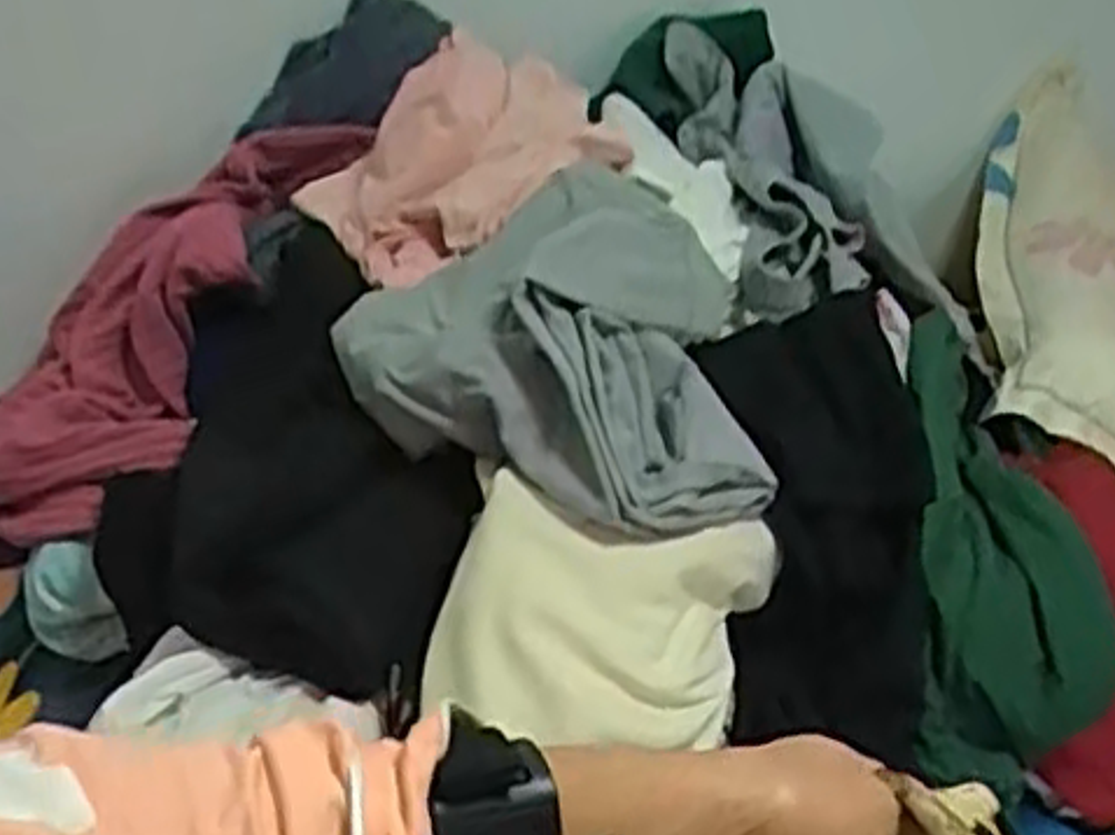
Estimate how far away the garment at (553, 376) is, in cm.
93.1
